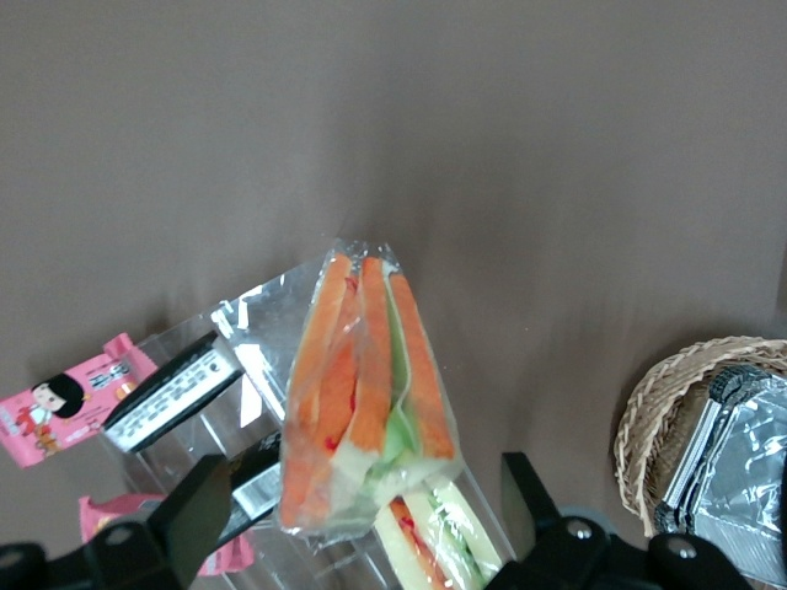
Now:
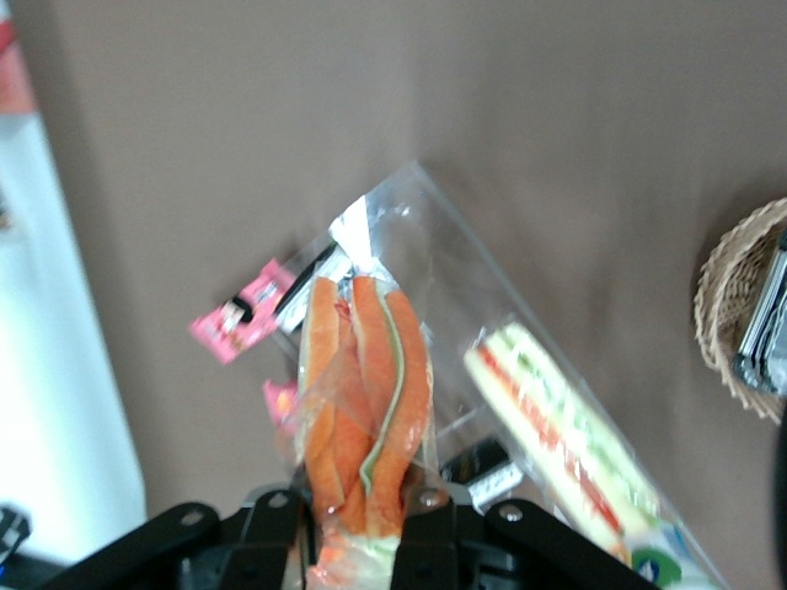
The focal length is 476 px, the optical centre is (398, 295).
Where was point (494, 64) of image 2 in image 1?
[442, 145]
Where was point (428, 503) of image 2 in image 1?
on the gripper
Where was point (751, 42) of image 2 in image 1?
[689, 181]
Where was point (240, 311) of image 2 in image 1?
[58, 401]
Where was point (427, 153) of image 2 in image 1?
[351, 225]
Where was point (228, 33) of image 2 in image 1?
[120, 33]
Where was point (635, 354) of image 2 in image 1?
[550, 486]
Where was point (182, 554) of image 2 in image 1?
on the gripper
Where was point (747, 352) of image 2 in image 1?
[671, 504]
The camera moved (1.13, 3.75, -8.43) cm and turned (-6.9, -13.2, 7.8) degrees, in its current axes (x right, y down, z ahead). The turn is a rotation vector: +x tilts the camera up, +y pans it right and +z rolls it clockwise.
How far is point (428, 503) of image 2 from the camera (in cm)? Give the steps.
Same point in image 1: it moves with the camera, so can't triangulate
Depth ≈ 10.7 cm
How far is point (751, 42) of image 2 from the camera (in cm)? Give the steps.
Same point in image 1: (689, 181)
Lens distortion: small
With the camera's turn undone = (689, 181) rotated by (6.9, 13.2, -7.8) degrees = (859, 30)
Parallax in x = 859 - 751 = 108 px
Pixels from centre = 859 - 398 = 461 px
Depth = (focal length * move right - pixels from centre * move ahead) / parallax = (476 * 1.13 - 461 * (-8.43)) / 108 = (537.88 - (-3886.23)) / 108 = 4424.11 / 108 = 41.0 cm
